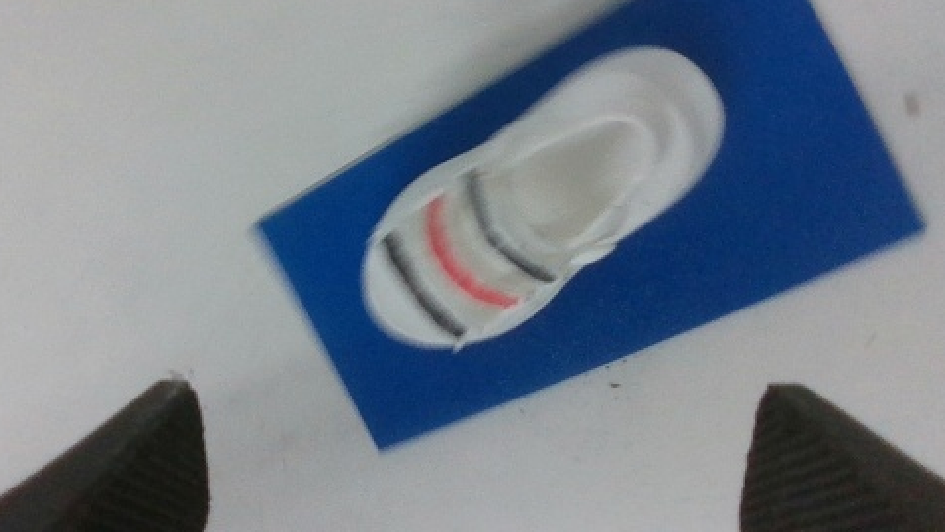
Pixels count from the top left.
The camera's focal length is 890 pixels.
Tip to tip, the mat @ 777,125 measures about 7.4 inches.
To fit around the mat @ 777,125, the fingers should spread 3.8 inches.
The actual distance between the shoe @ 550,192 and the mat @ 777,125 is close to 2.7 inches.
